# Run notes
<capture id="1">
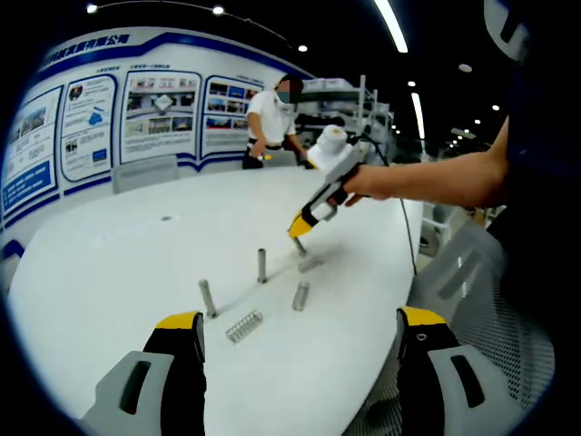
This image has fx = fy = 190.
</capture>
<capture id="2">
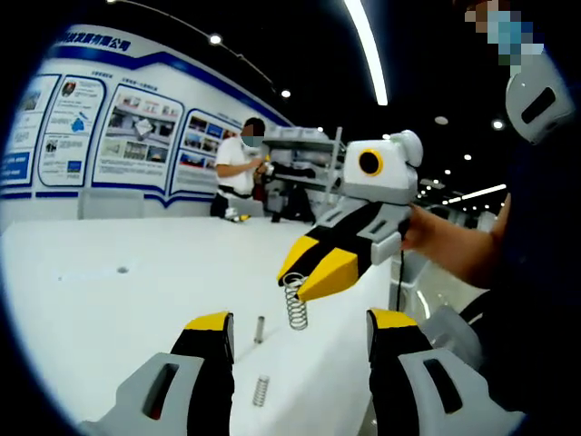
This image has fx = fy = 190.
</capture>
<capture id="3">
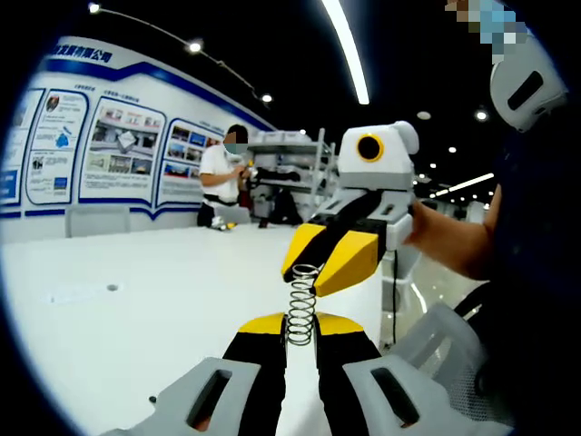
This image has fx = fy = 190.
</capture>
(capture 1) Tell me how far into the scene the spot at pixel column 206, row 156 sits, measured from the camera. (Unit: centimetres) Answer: Roughly 219 cm from the viewpoint.
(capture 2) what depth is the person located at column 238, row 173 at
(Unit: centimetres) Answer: About 156 cm from the camera.
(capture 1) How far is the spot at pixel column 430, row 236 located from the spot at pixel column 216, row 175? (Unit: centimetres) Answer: Close to 143 cm.
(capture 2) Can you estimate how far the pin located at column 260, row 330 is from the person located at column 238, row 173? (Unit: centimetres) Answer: Just about 147 cm.
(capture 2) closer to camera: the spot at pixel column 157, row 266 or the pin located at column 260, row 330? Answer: Going with the pin located at column 260, row 330.
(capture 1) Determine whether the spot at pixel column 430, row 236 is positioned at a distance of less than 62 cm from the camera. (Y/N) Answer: N
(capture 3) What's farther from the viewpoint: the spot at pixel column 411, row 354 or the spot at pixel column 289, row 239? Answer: It would be the spot at pixel column 289, row 239.
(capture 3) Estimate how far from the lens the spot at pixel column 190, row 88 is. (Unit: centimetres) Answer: Depth: 179 cm.
